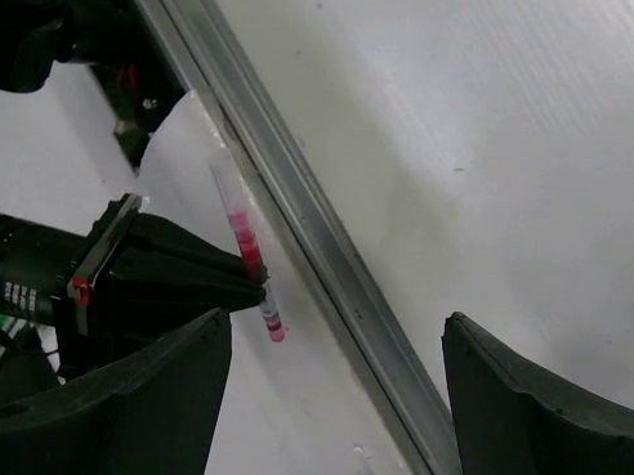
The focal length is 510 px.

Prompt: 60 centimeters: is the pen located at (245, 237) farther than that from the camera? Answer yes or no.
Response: No

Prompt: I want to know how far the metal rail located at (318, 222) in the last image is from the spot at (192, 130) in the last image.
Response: Roughly 15.9 centimeters

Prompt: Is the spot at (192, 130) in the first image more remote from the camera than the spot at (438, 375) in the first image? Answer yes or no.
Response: Yes

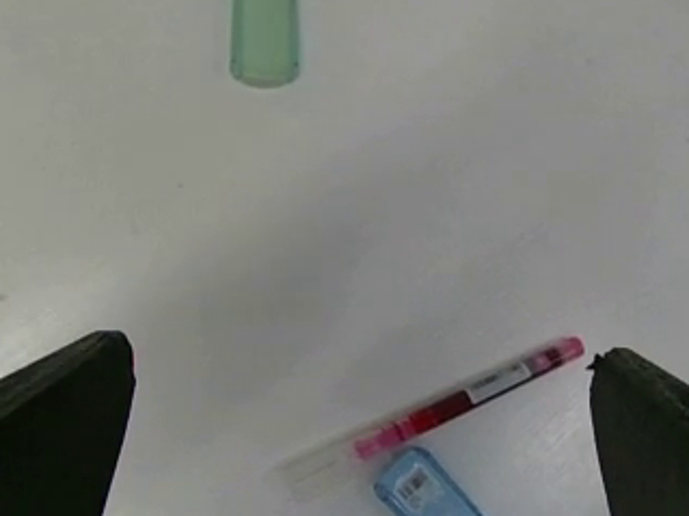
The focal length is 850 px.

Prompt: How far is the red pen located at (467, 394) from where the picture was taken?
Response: Roughly 35.3 centimeters

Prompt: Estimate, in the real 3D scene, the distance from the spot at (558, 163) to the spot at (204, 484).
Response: Roughly 20.6 centimeters

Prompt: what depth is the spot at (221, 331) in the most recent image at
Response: Roughly 33.8 centimeters

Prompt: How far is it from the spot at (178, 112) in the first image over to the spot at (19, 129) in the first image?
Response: Roughly 35.7 centimeters

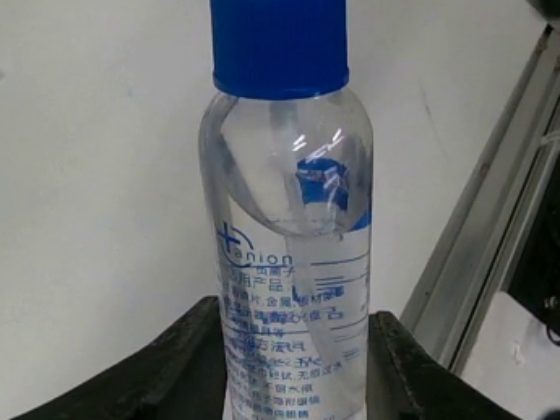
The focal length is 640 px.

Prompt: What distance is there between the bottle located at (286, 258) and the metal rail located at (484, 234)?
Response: Roughly 47.5 centimeters

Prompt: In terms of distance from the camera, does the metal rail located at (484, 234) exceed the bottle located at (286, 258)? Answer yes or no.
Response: Yes

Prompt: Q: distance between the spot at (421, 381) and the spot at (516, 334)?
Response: Roughly 45.7 centimeters

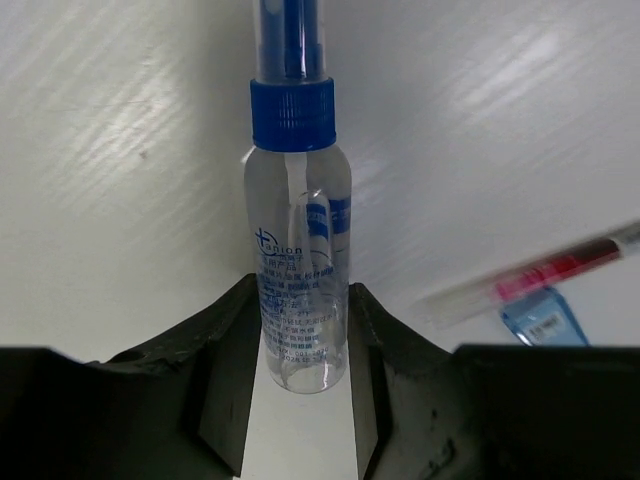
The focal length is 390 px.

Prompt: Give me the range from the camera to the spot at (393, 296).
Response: Roughly 16.6 centimeters

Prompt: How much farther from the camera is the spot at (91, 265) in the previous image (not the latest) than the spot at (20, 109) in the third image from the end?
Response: 6.8 centimeters

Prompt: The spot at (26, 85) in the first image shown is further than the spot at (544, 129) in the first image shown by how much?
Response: Roughly 14.7 centimeters

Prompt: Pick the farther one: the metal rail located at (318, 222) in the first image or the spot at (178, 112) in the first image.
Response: The spot at (178, 112) in the first image

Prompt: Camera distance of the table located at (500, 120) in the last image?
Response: Roughly 13.2 centimeters

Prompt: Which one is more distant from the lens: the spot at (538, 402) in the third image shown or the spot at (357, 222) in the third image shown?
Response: The spot at (538, 402) in the third image shown

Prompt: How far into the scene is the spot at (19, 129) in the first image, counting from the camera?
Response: Roughly 72.1 centimeters

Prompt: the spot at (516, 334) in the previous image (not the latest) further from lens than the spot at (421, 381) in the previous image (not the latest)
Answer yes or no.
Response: Yes

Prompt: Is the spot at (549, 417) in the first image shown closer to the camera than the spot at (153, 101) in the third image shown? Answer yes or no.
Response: Yes

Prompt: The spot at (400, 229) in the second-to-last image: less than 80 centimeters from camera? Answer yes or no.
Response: Yes

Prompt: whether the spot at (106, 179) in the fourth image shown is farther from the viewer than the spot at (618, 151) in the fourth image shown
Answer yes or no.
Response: No

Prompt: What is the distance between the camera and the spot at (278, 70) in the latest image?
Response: Roughly 9.6 centimeters

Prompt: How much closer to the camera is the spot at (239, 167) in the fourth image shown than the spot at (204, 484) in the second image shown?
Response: 20.2 centimeters

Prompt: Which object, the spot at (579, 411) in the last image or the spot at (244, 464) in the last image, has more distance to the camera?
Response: The spot at (244, 464) in the last image

